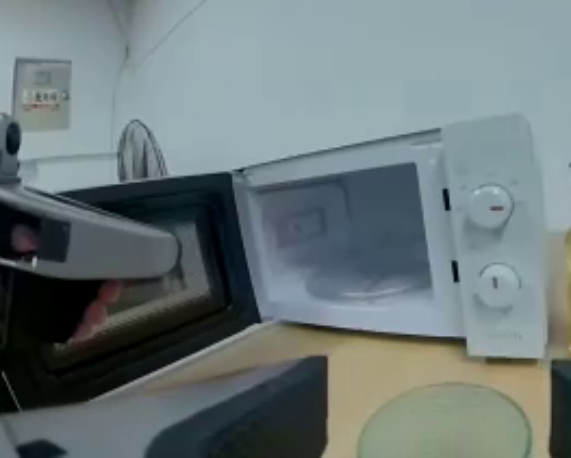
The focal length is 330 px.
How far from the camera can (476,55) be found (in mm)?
734

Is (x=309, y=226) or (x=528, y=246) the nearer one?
(x=528, y=246)

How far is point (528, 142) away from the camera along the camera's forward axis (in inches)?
8.18

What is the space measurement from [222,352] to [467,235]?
39.4cm

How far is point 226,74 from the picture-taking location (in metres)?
1.616

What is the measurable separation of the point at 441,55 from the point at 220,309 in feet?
2.877

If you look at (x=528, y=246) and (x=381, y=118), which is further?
(x=381, y=118)

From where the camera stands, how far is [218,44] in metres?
1.646

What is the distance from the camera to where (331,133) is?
1.184 metres

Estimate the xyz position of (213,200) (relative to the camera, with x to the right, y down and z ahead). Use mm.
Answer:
(-102, -39, 498)

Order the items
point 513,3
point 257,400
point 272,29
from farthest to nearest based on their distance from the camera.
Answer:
point 272,29, point 513,3, point 257,400

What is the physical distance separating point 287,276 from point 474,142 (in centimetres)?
39.9

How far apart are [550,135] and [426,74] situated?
42.2cm

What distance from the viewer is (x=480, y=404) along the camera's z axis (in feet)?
0.399

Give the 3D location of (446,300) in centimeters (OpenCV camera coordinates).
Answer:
(16.6, 8.2, 32.5)

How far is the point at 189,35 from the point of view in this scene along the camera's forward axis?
6.088 ft

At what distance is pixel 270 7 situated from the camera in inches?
52.48

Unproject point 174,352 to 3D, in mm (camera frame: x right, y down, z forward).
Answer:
(-155, 163, 466)

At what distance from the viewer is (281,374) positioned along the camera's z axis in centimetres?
8.9

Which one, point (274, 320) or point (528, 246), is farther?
point (274, 320)

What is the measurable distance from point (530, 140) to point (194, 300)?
46.8 centimetres

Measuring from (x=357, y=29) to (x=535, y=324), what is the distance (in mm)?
1115

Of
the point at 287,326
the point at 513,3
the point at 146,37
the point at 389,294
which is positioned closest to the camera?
the point at 389,294
